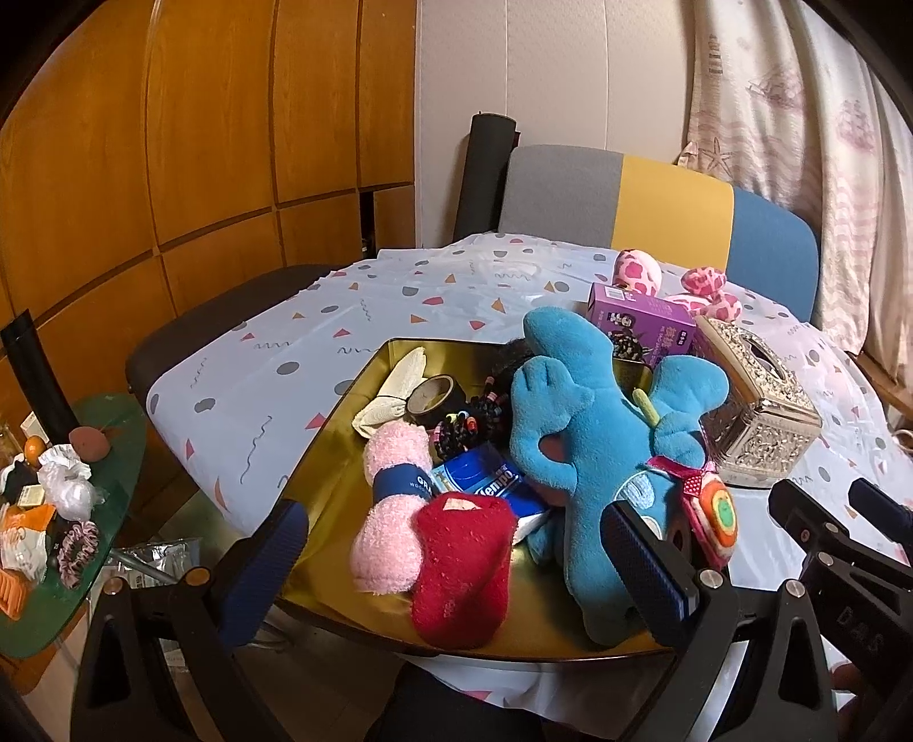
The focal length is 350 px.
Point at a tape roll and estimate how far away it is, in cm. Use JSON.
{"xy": [435, 398], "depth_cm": 28.2}
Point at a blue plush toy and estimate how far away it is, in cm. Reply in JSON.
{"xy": [565, 390], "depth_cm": 18.8}
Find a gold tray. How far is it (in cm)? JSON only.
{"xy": [543, 627], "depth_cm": 17.5}
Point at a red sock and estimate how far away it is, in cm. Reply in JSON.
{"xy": [461, 588], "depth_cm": 16.2}
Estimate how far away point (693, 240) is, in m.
0.77
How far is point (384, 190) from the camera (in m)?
1.17
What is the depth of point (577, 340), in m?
0.21
